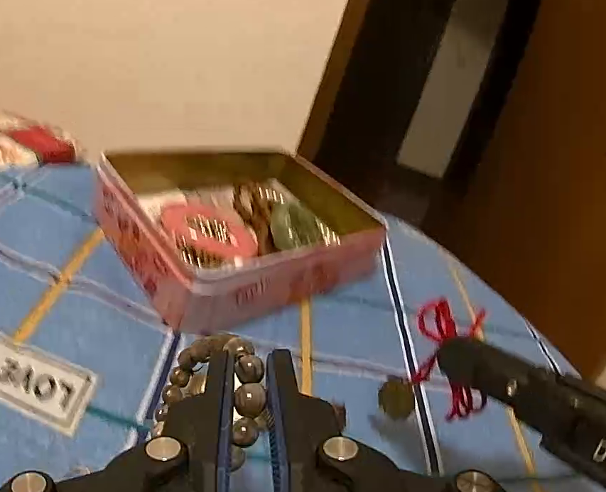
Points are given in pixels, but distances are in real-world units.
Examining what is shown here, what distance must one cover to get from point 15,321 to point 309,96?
126.6 cm

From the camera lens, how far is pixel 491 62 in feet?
9.517

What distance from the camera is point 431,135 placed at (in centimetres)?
316.6

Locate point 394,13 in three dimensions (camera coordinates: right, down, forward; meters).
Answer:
(0.666, -1.568, 2.639)

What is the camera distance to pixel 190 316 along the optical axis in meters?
0.238

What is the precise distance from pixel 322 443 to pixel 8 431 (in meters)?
0.148

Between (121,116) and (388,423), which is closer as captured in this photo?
(388,423)

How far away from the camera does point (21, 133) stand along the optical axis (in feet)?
1.430

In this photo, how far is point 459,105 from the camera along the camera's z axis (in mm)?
3057

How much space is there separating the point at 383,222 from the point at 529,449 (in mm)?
215

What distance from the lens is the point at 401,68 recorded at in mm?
2849

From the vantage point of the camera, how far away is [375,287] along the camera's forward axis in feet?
1.194

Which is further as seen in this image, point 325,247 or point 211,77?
point 211,77

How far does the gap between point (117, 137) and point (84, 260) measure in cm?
119.8

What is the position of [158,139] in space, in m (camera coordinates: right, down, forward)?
(-0.460, -0.348, 1.331)

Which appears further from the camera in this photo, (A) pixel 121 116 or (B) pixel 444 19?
(B) pixel 444 19

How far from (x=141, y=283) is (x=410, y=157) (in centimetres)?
319.1

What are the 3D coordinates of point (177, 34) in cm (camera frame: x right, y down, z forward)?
(-36.3, -64.4, 117.2)

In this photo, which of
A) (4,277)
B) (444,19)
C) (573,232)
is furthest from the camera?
(444,19)

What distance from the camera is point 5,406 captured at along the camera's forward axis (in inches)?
5.91

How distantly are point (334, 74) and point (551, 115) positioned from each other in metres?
0.807

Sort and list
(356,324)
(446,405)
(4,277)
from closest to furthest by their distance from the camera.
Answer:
(4,277) → (446,405) → (356,324)

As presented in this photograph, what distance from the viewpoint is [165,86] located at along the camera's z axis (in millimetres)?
1249
